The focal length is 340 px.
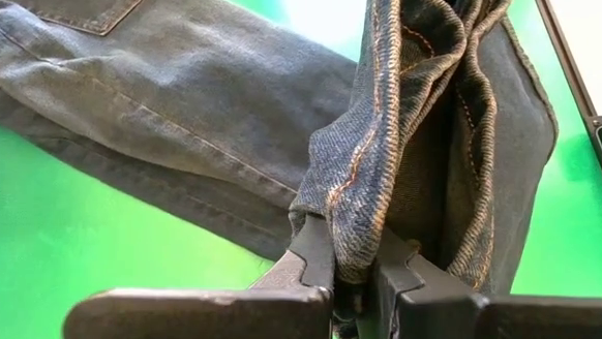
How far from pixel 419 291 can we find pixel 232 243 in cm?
28.8

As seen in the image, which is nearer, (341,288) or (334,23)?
(341,288)

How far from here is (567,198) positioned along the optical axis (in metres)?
0.363

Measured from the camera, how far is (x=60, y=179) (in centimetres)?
34.2

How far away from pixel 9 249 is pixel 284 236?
0.887 ft

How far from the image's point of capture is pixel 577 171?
37.2 cm

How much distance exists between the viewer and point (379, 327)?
6.8cm

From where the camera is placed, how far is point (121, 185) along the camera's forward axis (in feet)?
1.093

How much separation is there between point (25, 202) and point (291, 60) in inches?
12.04

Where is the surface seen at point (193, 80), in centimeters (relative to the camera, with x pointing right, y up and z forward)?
(-10.4, 8.7, 32.4)

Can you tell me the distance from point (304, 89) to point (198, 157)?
122mm

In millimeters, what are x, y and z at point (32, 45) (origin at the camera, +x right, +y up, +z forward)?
(-257, 118, 318)

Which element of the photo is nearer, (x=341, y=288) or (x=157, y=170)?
(x=341, y=288)

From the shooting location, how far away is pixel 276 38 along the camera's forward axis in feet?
1.128

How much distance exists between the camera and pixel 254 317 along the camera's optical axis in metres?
0.035

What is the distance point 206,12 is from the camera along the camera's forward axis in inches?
13.93

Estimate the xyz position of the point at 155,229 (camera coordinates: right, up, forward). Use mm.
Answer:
(-144, -60, 331)

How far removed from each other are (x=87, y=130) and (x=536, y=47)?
1.694ft

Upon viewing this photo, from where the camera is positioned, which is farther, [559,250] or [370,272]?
[559,250]

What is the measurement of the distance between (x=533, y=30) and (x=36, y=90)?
562mm

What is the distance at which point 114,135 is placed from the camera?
0.302 metres
